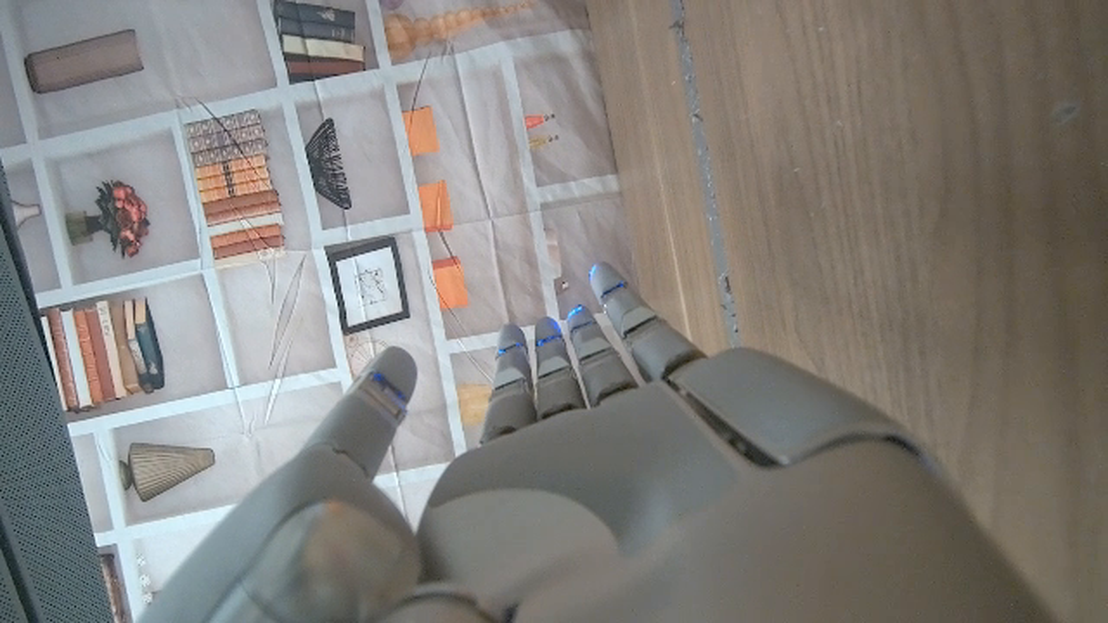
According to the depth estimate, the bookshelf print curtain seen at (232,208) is 52.7 centimeters from the camera.
